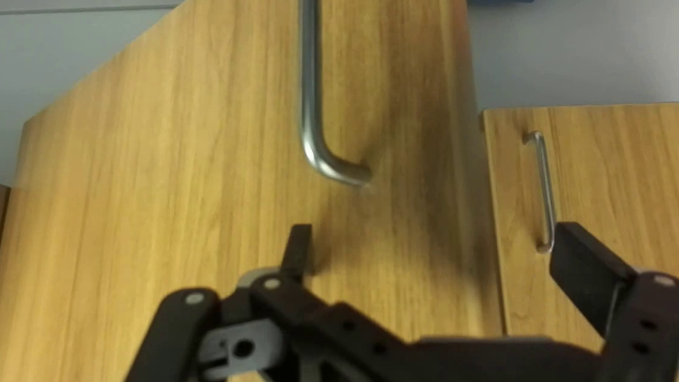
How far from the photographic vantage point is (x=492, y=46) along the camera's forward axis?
32.38 inches

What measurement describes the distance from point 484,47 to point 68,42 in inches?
32.26

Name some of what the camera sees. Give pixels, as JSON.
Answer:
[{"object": "wooden cabinet door", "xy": [156, 165]}, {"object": "silver bar handle", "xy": [310, 74]}]

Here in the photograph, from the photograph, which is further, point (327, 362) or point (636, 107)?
point (636, 107)

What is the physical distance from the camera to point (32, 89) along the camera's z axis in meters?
0.876

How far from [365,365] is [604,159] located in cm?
40.8

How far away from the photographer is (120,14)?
89.5 centimetres

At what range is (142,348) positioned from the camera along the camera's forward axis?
93 millimetres

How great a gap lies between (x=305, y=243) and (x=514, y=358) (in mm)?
71

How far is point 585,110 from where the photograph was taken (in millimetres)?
418

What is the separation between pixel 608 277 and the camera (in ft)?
0.411

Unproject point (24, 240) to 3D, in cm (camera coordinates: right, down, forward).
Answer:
(-27.2, 4.3, 38.5)

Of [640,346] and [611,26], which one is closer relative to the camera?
[640,346]

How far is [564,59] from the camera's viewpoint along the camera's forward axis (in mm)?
808

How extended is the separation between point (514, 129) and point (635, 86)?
54.0 cm

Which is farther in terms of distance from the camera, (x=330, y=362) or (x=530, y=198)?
(x=530, y=198)

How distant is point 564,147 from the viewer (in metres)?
0.410

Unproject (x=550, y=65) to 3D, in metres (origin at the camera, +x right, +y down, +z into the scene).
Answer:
(0.390, -0.232, 0.808)
